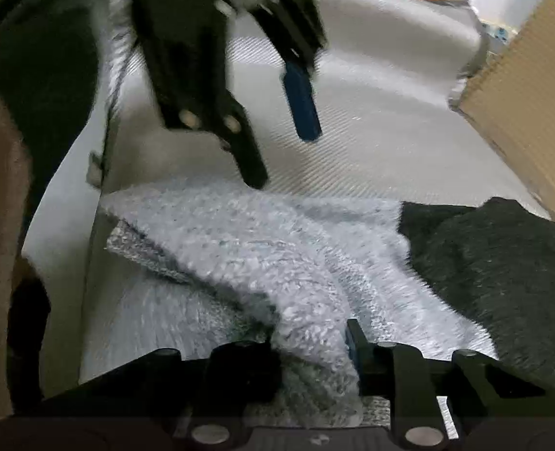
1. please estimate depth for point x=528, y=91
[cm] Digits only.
49.6
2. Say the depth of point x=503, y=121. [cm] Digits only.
54.0
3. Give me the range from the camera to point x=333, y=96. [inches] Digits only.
19.2
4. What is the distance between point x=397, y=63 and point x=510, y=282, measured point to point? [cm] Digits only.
48.7
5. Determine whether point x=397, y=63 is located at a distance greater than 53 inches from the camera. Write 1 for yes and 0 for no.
0
